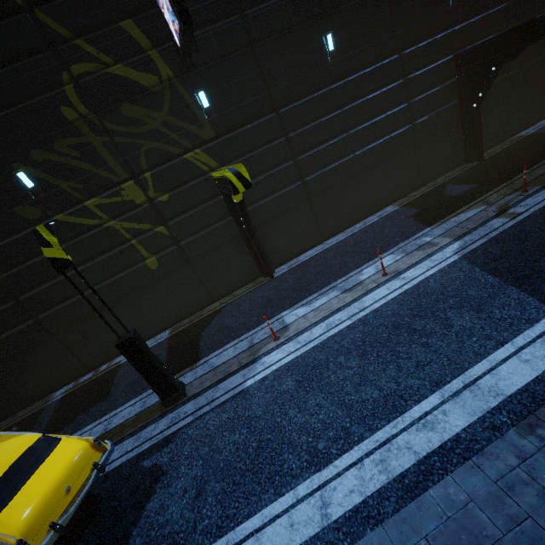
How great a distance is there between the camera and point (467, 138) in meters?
13.5

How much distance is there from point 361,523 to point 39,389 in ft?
43.9

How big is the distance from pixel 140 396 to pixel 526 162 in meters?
17.6

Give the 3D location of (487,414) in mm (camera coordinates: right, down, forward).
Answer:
(3591, 2368, 4551)

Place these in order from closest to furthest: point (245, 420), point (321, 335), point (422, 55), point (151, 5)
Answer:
point (245, 420)
point (321, 335)
point (151, 5)
point (422, 55)

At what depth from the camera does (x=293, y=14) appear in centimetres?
985

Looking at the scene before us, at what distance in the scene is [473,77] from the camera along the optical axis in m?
11.9

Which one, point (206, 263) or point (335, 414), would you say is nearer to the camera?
point (335, 414)

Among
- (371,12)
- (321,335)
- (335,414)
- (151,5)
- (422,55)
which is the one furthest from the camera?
(422,55)

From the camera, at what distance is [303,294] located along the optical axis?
10.0 m

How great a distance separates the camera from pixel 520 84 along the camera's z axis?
13.8 meters

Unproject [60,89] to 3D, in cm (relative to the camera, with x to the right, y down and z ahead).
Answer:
(-668, -577, 860)

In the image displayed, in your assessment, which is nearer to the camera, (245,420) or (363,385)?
(363,385)

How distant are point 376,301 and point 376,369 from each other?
7.90 feet

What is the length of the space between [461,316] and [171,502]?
7.45m

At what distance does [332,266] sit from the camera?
1088cm

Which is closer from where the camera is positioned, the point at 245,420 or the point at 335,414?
the point at 335,414

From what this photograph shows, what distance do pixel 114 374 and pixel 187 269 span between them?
196 inches

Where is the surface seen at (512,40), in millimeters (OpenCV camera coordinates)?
(8976, -8689, 10203)

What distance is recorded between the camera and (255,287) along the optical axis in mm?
12070

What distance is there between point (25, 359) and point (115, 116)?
10045 mm

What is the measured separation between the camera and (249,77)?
402 inches

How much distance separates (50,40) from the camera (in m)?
8.48
